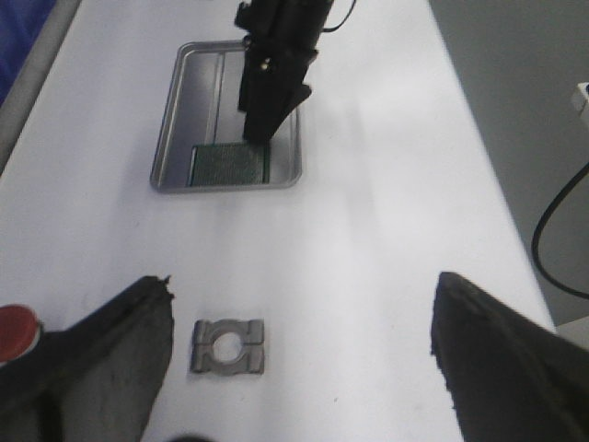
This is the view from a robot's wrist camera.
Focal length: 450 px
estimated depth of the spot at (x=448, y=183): 17 in
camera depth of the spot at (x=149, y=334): 4 in
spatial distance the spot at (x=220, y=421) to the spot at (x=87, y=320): 10 in
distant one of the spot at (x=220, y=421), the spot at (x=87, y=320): the spot at (x=220, y=421)
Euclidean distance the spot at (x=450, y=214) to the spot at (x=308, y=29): 8 in
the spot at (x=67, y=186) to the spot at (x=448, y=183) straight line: 14 in
